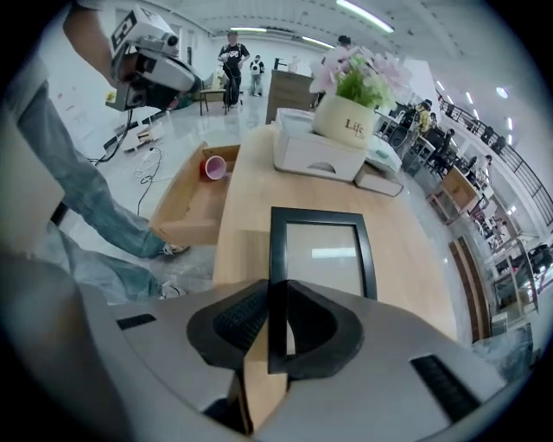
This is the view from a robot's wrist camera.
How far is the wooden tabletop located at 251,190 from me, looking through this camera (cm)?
Approx. 23 centimetres.
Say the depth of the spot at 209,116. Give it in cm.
Approx. 184 centimetres.
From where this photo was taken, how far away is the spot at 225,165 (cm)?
Approx. 41 centimetres.
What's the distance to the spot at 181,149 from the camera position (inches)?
Approx. 42 inches.
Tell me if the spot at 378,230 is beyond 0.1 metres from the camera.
Yes.
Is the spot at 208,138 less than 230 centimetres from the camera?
Yes.
